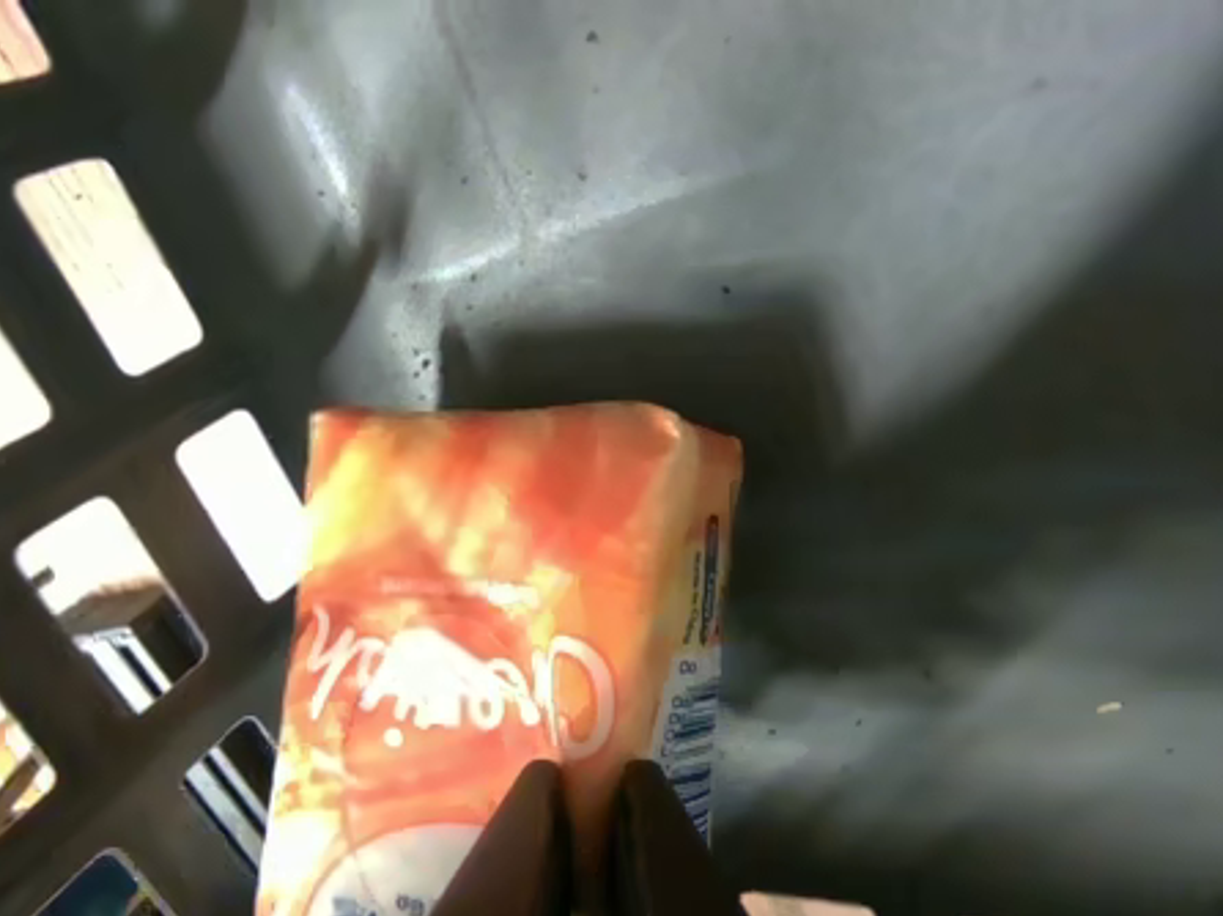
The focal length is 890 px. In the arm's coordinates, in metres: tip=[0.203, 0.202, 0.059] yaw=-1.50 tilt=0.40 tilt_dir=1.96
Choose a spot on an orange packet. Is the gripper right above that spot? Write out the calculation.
Orange packet: pixel (494, 632)
Spot straight below the gripper: (573, 809)
Error right in the picture ≈ -0.011 m
Error up in the picture ≈ 0.018 m
Picture right, in the arm's axes = (cos(yaw), sin(yaw)) = (cos(-1.50), sin(-1.50)) = (0.071, -0.997)
Picture up, in the arm's axes = (-sin(yaw), cos(yaw)) = (0.997, 0.071)
Move = error right × picture right + error up × picture up = -0.011 × (0.071, -0.997) + 0.018 × (0.997, 0.071) = (0.017, 0.012) m
New position = tip + move = (0.203, 0.202) + (0.017, 0.012) = (0.220, 0.214) m
Distance to move = √(0.017² + 0.012²) = 0.021 m
Lined up (within 0.02 m)? 0.021 ≥ 0.02, so no
